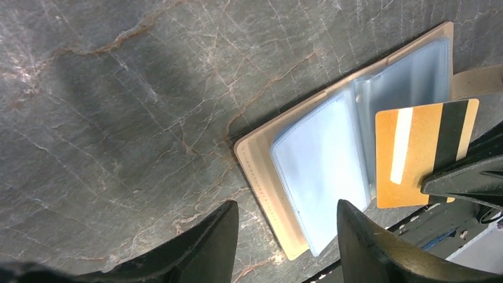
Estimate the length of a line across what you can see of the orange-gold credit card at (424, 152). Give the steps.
Physical size ~ 5.4 cm
Endpoints: (376, 154), (466, 152)
Apparent size = sqrt((466 - 376)**2 + (154 - 152)**2) = 90 px
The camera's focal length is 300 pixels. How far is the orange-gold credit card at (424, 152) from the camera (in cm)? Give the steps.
Depth = focal length * physical size / apparent size = 300 * 5.4 / 90 = 18.0 cm
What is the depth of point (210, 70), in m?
0.132
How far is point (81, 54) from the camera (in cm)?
10.7
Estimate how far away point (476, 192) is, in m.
0.195
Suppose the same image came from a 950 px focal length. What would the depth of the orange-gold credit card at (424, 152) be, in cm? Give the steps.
Depth = focal length * physical size / apparent size = 950 * 5.4 / 90 = 57.0 cm
